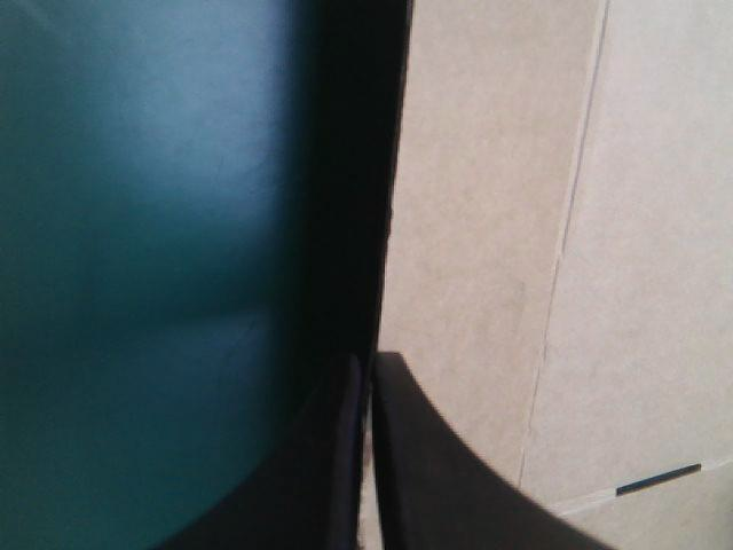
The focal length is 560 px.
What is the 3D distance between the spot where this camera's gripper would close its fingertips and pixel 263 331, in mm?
56

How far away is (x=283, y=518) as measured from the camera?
0.06 meters

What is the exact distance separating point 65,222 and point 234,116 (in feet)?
0.16

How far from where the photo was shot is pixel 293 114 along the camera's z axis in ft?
0.51

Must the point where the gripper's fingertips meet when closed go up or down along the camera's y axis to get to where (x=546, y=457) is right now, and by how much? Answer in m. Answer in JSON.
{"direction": "down", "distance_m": 0.056}

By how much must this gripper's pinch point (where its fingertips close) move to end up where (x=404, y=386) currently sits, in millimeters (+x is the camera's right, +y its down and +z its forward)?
(6, -7, -21)

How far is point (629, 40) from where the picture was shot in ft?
0.65

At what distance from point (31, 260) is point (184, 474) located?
0.246 ft

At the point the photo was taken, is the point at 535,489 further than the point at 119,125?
Yes

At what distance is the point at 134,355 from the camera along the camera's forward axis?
15.2 cm

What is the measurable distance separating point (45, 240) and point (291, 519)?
10.4 centimetres

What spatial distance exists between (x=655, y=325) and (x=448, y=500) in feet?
0.70

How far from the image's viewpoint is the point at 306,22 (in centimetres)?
15.1

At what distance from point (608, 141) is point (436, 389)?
0.11m

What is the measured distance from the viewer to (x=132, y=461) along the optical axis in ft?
0.52

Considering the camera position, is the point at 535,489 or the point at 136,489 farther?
the point at 535,489

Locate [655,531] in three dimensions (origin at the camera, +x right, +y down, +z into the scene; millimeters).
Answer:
(148, 144, 288)

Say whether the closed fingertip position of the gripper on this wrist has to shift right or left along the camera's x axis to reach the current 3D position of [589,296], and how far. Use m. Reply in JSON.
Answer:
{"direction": "right", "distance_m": 0.088}

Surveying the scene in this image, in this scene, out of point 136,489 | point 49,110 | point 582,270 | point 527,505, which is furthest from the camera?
point 582,270

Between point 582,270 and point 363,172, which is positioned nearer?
point 363,172

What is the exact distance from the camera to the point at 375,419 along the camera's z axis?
103 millimetres

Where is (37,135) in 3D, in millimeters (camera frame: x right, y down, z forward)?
(-74, -25, 131)

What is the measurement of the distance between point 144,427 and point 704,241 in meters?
0.23

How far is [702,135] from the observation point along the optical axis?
0.23 meters

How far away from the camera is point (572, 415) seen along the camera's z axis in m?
0.24

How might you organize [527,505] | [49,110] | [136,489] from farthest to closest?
[136,489] > [49,110] > [527,505]

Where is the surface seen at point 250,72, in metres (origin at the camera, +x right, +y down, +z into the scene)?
(-0.029, -0.045, 0.148)
